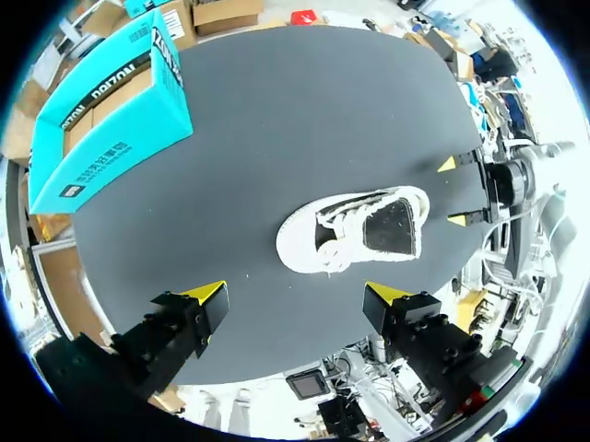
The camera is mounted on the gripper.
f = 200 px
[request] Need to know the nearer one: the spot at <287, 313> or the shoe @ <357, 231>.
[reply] shoe @ <357, 231>
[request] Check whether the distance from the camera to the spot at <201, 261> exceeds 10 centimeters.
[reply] Yep
